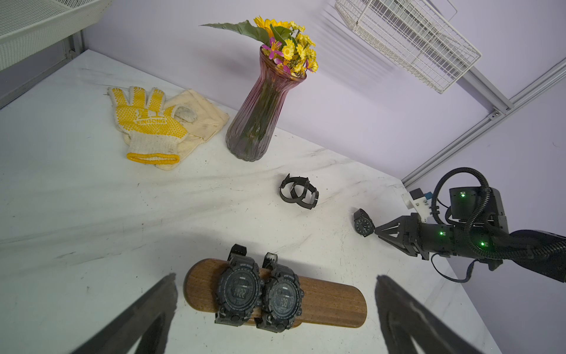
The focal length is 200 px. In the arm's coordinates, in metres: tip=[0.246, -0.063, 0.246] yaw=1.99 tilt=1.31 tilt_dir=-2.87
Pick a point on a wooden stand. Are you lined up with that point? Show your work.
Wooden stand: pixel (335, 305)
Going straight down, the gripper lands at: (186, 352)
Offset right in the picture ≈ 0.168 m
Offset up in the picture ≈ 0.047 m
Picture right, in the arm's axes = (cos(yaw), sin(yaw)) = (cos(1.99), sin(1.99)) = (-0.407, 0.913)
Picture up, in the arm's axes = (-sin(yaw), cos(yaw)) = (-0.913, -0.407)
Move = offset right × picture right + offset up × picture up = 0.168 × (-0.407, 0.913) + 0.047 × (-0.913, -0.407) = (-0.111, 0.134) m
New position = tip + move = (0.246, -0.063) + (-0.111, 0.134) = (0.135, 0.071) m
Length of the move = √((-0.111)² + 0.134²) = 0.174 m
Lined up (within 0.02 m)? 0.174 ≥ 0.02, so no
